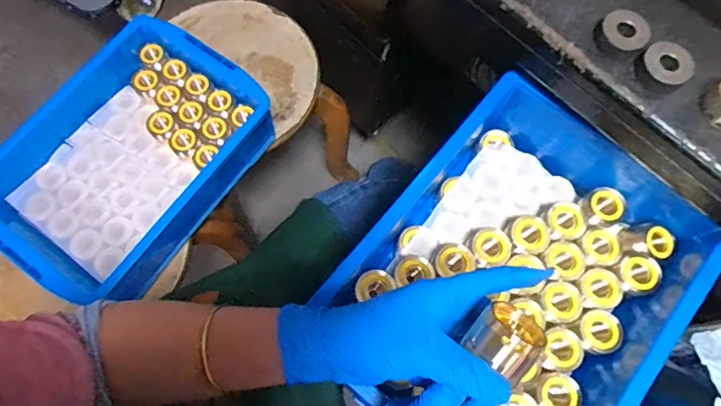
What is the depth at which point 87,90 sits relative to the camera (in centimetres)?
66.0

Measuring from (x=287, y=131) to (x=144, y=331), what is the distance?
458mm

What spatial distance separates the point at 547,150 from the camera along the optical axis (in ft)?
1.927

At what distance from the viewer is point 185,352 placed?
369 millimetres

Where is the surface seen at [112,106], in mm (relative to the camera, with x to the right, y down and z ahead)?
(-357, -138, 701)

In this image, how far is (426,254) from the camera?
534 millimetres

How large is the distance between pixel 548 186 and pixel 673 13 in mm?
202

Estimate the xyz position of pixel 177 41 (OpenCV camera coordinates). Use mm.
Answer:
(-265, -235, 707)

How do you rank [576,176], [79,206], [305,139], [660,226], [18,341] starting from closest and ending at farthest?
[18,341] < [660,226] < [576,176] < [79,206] < [305,139]

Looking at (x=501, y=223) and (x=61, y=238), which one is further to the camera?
(x=61, y=238)

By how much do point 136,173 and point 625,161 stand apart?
60.8cm

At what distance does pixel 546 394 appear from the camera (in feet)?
1.528

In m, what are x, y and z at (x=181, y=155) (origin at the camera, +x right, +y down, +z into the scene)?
(-0.243, -0.065, 0.665)

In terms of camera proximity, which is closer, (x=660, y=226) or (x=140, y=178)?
(x=660, y=226)

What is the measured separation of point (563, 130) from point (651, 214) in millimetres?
127

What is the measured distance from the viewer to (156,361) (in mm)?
359

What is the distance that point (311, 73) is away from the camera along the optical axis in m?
0.778

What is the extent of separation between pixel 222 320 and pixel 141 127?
44.7 centimetres

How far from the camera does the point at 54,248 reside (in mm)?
608

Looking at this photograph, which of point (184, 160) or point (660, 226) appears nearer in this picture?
point (660, 226)

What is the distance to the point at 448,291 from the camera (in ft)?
1.113

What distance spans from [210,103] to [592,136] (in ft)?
1.582

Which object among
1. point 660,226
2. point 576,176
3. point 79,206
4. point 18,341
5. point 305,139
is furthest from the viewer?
point 305,139
